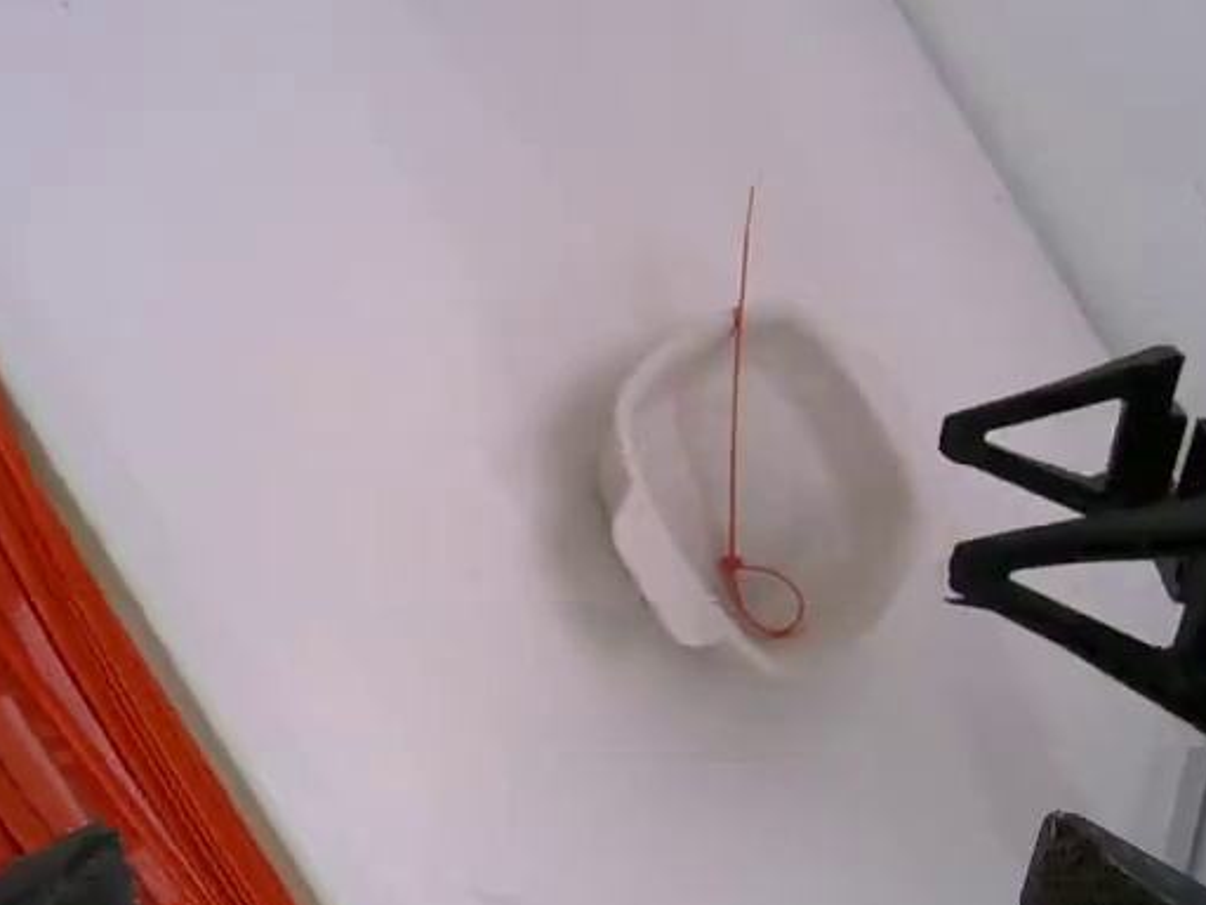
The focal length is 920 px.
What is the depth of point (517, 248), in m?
0.41
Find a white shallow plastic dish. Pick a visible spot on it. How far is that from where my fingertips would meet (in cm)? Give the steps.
Where the fingertips would meet: at (583, 868), depth: about 9.5 cm
White shallow plastic dish: at (827, 491), depth: about 47.4 cm
Ahead = object depth - fingertip depth = 47.4 - 9.5 = 37.9 cm
Right of the fingertips: about 12.8 cm
Down from the fingertips: about -5.7 cm
Total distance = sqrt(ahead^2 + right^2 + down^2) = sqrt(37.9^2 + 12.8^2 + (-5.7)^2) = 40.4 cm
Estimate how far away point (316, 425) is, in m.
0.31
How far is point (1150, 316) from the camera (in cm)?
84.1
